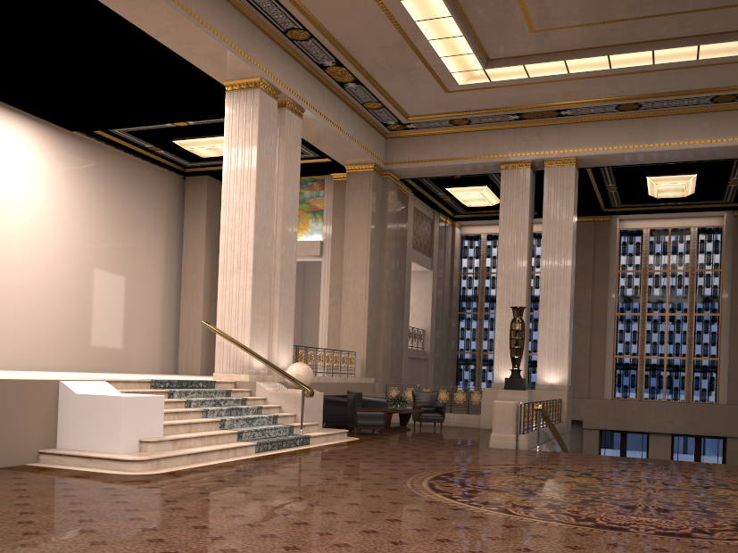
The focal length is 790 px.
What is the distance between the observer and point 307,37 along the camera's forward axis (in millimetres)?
14793

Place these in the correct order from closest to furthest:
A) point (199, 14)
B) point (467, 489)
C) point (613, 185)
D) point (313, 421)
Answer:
point (467, 489)
point (199, 14)
point (313, 421)
point (613, 185)

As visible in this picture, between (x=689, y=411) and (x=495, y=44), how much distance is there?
13.2m

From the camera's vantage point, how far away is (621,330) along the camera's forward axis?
24837mm

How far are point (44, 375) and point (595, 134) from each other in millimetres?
13060

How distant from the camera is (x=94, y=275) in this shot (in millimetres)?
18390

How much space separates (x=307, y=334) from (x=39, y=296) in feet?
42.7

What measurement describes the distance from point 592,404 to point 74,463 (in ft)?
60.4

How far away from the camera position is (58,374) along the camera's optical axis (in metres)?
13.7

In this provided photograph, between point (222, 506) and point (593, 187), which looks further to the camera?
point (593, 187)

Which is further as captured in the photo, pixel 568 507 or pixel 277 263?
pixel 277 263

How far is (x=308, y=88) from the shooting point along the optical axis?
52.7ft

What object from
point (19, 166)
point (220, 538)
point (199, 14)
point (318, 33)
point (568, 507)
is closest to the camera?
point (220, 538)

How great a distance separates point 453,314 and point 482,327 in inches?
42.3

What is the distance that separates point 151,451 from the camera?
358 inches

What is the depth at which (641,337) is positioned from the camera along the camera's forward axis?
24594 millimetres

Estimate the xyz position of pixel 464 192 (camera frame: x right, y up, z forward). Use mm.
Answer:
(2656, 2320, 22412)

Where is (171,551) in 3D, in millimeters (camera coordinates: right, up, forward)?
(-1247, -1733, 4783)

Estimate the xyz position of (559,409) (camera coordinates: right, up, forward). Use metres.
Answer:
(4.26, -2.98, 17.48)

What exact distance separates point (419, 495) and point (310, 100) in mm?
10399

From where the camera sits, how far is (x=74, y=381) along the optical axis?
9.42 m

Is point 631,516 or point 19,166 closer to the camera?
point 631,516

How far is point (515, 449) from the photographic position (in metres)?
13.1
